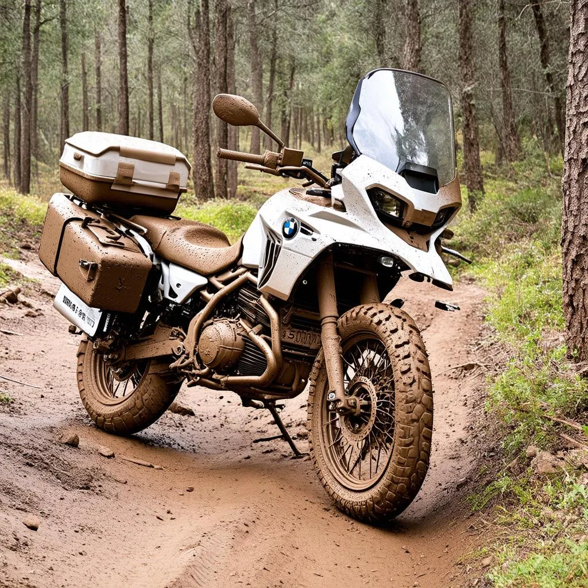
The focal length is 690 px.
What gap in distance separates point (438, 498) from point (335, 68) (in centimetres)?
3330

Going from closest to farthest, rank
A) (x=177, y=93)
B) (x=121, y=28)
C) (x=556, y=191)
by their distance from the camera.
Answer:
(x=556, y=191) → (x=121, y=28) → (x=177, y=93)

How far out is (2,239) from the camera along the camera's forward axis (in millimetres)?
12227

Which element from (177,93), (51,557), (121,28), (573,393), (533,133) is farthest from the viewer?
(177,93)

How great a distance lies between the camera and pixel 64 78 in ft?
103

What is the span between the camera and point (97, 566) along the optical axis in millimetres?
3131

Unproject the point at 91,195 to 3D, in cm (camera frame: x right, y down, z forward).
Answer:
(-162, -79, 552)

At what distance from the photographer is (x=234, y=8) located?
27.8 metres

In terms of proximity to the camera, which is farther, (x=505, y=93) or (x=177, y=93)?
(x=177, y=93)

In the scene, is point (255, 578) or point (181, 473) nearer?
point (255, 578)

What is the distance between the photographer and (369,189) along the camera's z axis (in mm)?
3945

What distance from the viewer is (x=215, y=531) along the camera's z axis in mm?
3559

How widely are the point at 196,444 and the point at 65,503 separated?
2152 mm

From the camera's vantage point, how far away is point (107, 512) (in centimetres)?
383

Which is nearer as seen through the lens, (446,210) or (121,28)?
(446,210)

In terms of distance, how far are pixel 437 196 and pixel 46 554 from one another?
2.77 meters

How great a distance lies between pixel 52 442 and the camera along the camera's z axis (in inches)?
182

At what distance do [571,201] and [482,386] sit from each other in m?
1.98

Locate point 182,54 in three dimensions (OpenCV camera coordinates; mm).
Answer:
(-5413, -11590, 33344)

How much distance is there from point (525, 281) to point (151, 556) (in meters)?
6.13

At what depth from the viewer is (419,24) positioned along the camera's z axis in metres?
16.7

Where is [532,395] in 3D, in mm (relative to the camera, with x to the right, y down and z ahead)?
(1481, 631, 4281)

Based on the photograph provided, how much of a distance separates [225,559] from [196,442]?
2.75 meters
